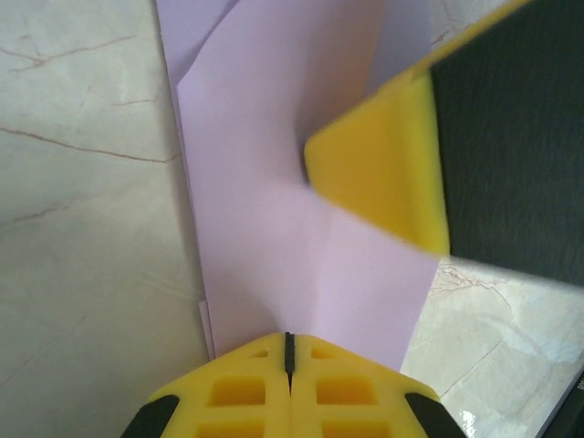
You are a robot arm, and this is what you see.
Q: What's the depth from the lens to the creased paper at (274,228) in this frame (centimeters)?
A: The depth is 9.1 cm.
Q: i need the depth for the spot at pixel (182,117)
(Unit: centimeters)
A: Approximately 7.4 cm.
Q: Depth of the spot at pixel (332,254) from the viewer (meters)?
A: Somewhere near 0.105 m.
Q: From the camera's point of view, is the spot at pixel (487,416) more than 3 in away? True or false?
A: True
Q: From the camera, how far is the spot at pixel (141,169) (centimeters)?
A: 7.0 cm or so.
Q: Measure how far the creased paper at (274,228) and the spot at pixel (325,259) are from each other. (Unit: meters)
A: I get 0.021 m.
